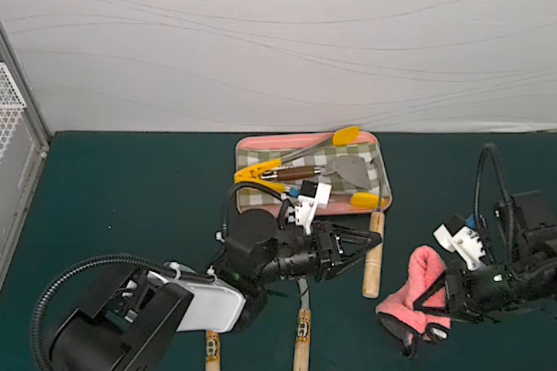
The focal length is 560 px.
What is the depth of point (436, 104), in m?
1.224
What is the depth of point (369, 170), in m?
1.160
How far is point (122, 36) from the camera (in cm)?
108.2
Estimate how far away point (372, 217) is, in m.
0.847
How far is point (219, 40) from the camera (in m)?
1.089
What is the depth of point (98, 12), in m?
1.030
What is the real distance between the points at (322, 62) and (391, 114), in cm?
20.2
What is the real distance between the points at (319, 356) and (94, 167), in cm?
62.4
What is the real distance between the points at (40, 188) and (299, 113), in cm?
56.1
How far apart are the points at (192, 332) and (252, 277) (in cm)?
15.4
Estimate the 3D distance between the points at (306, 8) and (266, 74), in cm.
16.7
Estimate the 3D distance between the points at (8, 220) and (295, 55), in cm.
67.1
